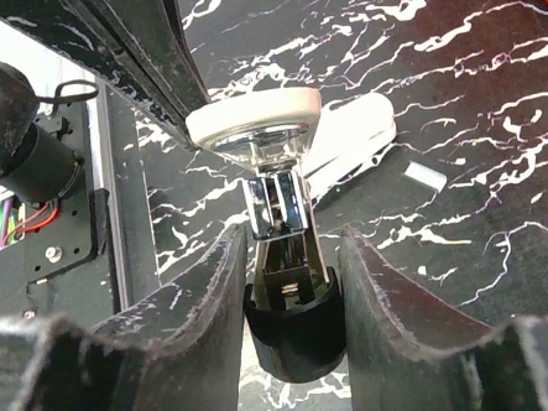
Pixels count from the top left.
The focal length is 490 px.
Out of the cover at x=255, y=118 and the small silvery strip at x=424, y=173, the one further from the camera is the small silvery strip.
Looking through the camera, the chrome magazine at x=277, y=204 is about 13.2 cm away.
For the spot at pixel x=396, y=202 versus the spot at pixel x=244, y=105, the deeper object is the spot at pixel x=396, y=202.
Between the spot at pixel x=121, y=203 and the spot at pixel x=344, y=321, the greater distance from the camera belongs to the spot at pixel x=121, y=203.
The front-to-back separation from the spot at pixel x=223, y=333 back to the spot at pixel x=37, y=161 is 35.8 cm.
